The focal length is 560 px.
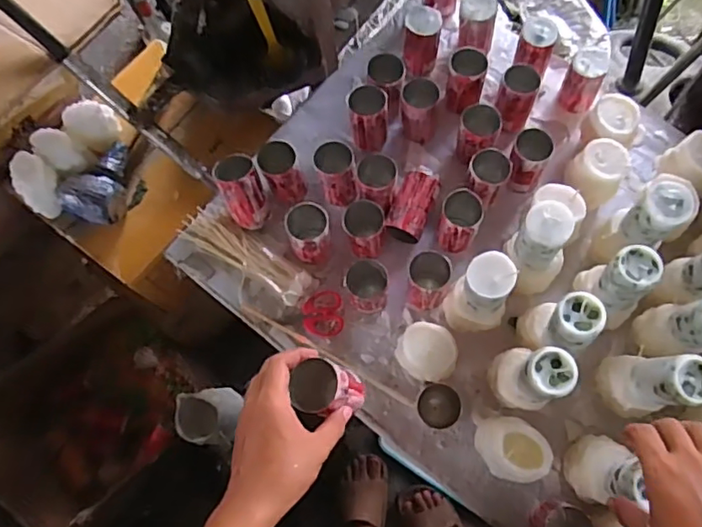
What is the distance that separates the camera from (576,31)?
1.01m

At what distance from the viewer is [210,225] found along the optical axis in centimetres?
79.8

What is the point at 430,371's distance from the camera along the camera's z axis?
2.131 ft

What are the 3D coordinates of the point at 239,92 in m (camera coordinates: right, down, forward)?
(-0.155, -0.242, 0.819)

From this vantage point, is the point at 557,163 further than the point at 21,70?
Yes

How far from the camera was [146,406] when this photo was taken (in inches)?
52.30

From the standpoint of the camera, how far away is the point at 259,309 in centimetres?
77.1

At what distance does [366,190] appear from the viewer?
2.381 feet

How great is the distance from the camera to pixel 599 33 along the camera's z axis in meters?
0.99

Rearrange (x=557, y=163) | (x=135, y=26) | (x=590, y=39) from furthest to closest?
1. (x=135, y=26)
2. (x=590, y=39)
3. (x=557, y=163)

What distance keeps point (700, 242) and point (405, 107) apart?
0.43 metres

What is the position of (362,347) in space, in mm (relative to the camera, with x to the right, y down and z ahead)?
(17, 111, 741)

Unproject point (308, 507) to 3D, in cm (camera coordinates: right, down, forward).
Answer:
(-8.9, 53.3, 123.1)

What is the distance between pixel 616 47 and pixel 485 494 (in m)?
1.22

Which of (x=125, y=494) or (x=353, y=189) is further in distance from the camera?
(x=125, y=494)

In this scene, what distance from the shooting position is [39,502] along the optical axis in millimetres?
1280

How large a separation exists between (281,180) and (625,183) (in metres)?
0.48

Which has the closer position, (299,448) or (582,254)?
(299,448)

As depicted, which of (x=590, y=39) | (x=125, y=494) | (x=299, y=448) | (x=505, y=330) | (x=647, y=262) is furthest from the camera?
(x=125, y=494)

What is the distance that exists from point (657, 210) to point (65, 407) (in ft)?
4.12

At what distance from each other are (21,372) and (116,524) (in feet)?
1.28

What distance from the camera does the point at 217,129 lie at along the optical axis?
90.1 cm

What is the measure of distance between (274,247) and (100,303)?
2.144 feet
